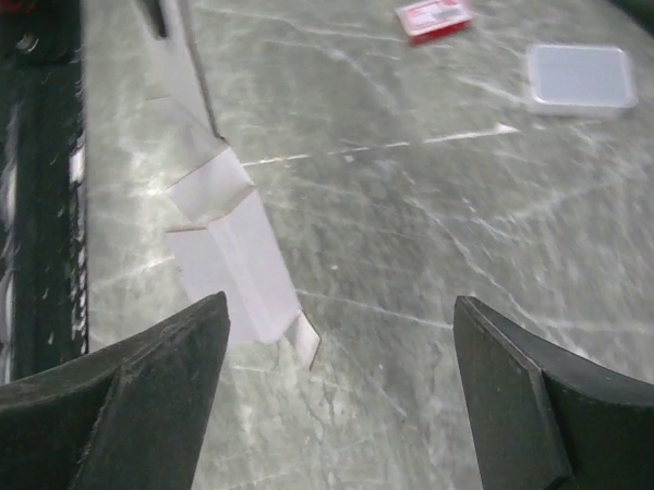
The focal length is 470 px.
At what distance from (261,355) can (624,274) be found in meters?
0.35

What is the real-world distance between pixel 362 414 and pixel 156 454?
1.095ft

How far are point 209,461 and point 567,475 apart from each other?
38.8cm

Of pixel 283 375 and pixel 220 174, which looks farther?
pixel 283 375

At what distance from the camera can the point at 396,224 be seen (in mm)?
452

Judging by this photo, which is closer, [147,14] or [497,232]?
[147,14]

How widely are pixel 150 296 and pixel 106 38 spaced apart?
0.28 metres

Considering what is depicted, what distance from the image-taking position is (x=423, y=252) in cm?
44.5

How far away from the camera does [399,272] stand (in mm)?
440

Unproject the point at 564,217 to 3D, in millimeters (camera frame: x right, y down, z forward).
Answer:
(235, -27, 452)

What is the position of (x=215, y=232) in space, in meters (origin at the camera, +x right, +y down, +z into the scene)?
(-0.048, -0.005, 0.208)

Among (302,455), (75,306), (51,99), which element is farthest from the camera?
(51,99)

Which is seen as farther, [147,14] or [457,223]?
[457,223]

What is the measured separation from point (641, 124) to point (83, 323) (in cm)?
58.6

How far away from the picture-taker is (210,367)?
138mm

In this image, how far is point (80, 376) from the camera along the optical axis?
8.9 centimetres

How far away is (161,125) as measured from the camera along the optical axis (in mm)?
484

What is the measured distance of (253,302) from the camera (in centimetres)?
23.2

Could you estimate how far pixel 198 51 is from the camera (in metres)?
0.51

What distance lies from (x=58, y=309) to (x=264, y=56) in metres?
0.32

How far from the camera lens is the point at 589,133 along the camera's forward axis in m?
0.48

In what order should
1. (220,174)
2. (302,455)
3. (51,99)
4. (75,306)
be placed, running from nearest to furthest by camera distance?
(220,174) < (302,455) < (75,306) < (51,99)

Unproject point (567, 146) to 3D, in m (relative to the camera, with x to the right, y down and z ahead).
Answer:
(0.249, -0.102, 0.472)
